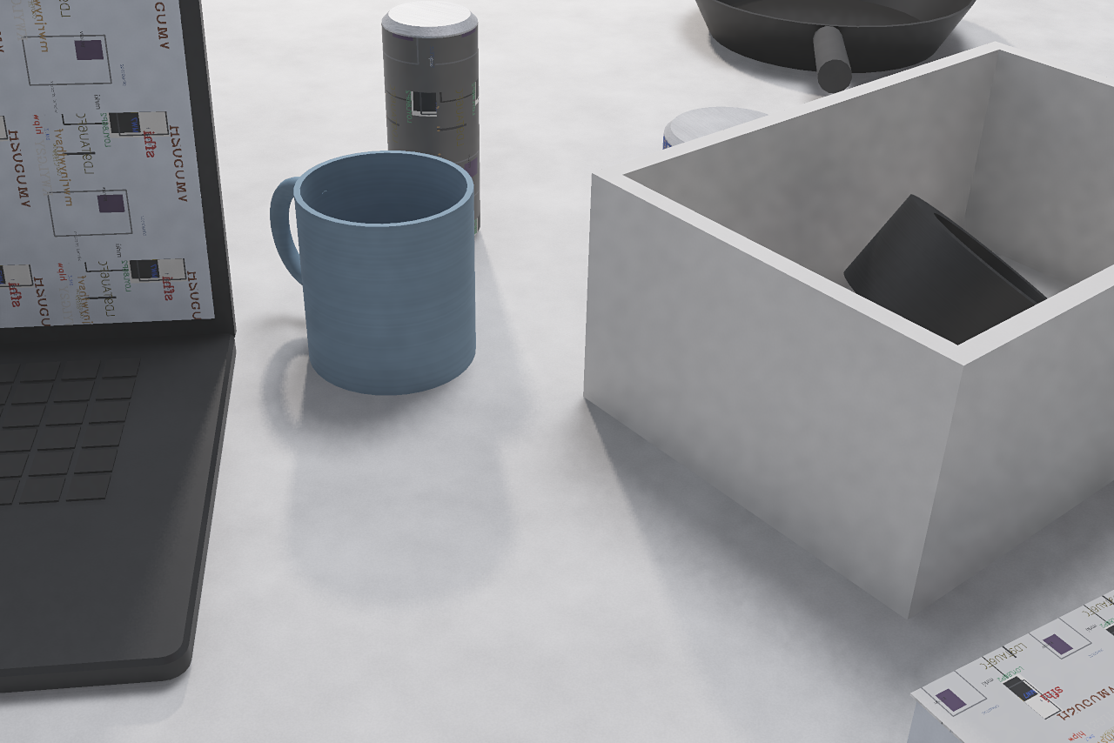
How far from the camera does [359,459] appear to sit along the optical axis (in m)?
0.610

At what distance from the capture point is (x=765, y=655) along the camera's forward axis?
0.511m

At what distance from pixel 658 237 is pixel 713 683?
18.9cm

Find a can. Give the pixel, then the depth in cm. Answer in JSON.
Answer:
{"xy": [433, 84], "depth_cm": 72.6}

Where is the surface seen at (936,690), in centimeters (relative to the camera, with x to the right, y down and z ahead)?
(12.6, 10.6, 44.4)

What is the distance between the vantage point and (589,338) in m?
0.636

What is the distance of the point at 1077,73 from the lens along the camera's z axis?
71.3 centimetres

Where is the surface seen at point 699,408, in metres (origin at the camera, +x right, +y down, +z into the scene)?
(0.063, 0.016, 0.588)

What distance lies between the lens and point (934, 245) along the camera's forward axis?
59.4 centimetres

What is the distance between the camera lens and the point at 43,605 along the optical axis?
50.8 cm

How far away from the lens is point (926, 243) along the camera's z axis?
0.598m

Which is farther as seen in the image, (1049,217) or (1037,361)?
(1049,217)

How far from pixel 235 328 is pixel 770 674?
0.334 m

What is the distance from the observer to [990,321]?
0.586 m

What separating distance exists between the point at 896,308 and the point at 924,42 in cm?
51.6

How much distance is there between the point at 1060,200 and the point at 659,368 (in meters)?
0.291

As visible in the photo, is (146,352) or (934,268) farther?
(146,352)

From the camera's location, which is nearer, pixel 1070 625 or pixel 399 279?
pixel 1070 625
